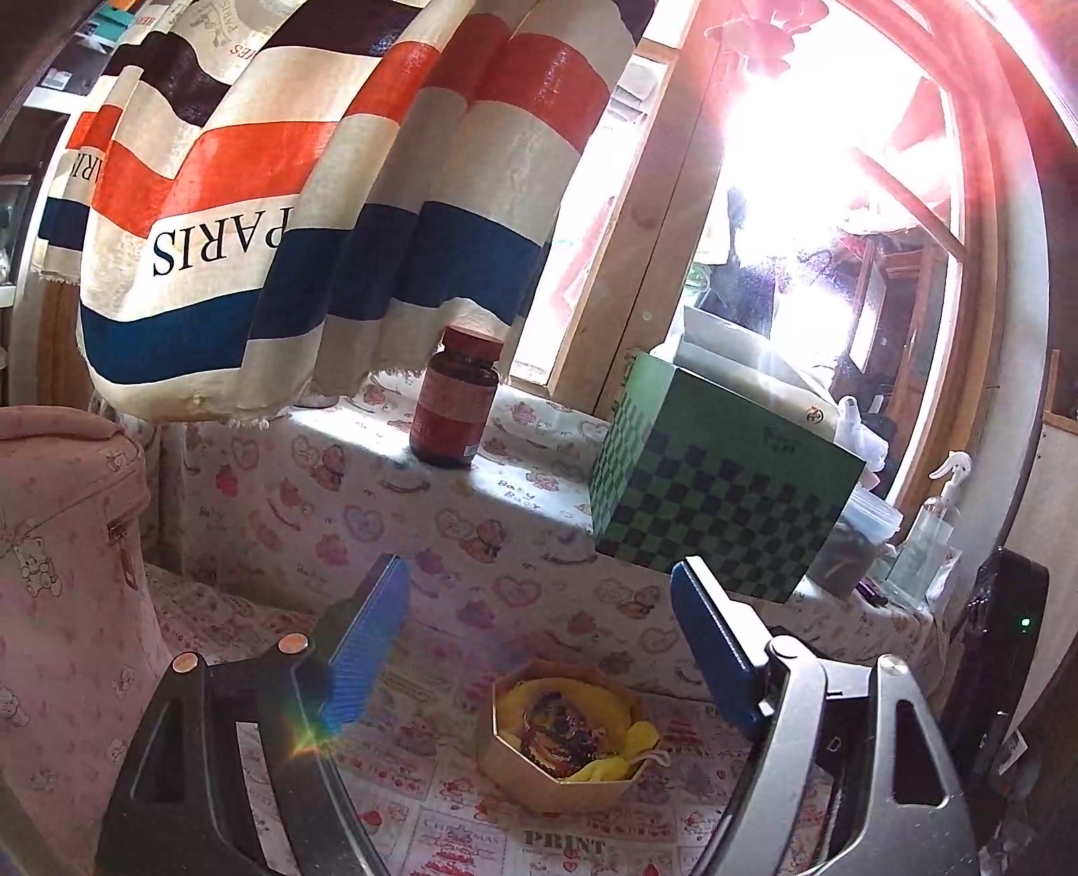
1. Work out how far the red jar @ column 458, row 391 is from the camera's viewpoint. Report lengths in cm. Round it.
Approximately 29 centimeters.
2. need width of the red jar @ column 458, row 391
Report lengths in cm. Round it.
Best guess: 5 centimeters.
